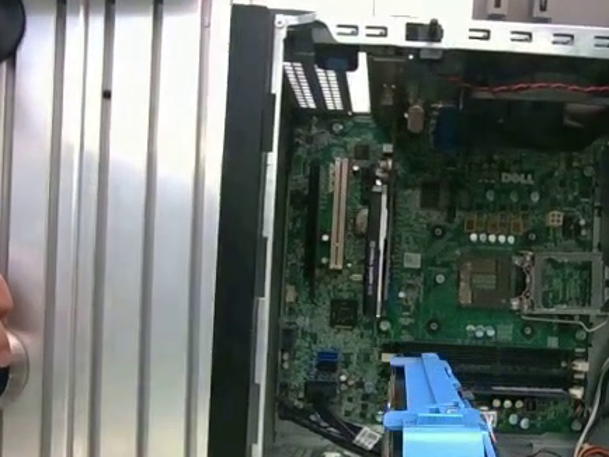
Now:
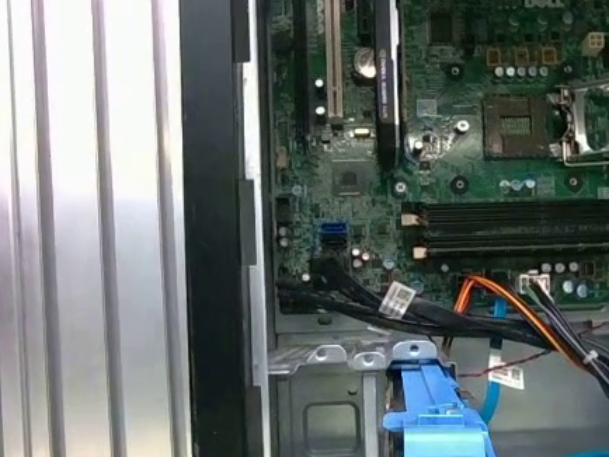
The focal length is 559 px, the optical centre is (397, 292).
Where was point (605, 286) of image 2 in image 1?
[546, 419]
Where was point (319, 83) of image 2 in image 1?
[325, 237]
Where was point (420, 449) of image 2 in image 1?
moved
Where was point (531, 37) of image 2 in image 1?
[504, 207]
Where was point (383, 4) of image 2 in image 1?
[377, 204]
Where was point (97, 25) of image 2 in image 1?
[150, 164]
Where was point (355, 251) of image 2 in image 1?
[343, 377]
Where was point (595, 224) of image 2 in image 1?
[542, 368]
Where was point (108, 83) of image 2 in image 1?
[155, 212]
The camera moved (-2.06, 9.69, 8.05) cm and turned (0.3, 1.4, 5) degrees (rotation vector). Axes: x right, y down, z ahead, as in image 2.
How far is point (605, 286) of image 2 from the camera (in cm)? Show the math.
In image 1: (546, 419)
Lens distortion: small
With the camera's turn undone = (546, 419) rotated by (-0.3, -1.4, -5) degrees = (542, 408)
Shift in y = 408 - 286 = 122 px
Pixels from centre = 408 - 292 = 116 px
Depth = (focal length × move down - pixels from centre × move ahead) / shift = (559 × 9.69 - 116 × 8.05) / 122 = (5416.71 - 933.8) / 122 = 4482.91 / 122 = 36.7 cm
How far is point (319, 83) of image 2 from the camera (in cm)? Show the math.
In image 1: (325, 237)
Lens distortion: small
With the camera's turn undone = (325, 237) rotated by (-0.3, -1.4, -5) degrees = (307, 247)
Shift in y = 247 - 83 = 164 px
Pixels from centre = 247 - 292 = -45 px
Depth = (focal length × move down - pixels from centre × move ahead) / shift = (559 × 9.69 - (-45) × 8.05) / 164 = (5416.71 - (-362.25)) / 164 = 5778.96 / 164 = 35.2 cm
